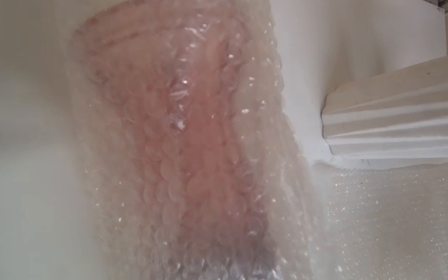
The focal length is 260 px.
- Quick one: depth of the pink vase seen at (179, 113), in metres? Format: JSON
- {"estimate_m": 0.108}
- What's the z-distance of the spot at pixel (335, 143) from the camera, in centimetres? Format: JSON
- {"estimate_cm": 29.6}
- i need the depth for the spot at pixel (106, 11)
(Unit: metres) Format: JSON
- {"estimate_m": 0.104}
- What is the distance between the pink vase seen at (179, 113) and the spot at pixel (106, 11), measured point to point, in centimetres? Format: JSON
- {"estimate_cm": 4.5}
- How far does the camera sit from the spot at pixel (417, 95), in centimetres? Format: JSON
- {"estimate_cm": 22.5}
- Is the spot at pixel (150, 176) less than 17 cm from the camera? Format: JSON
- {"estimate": true}
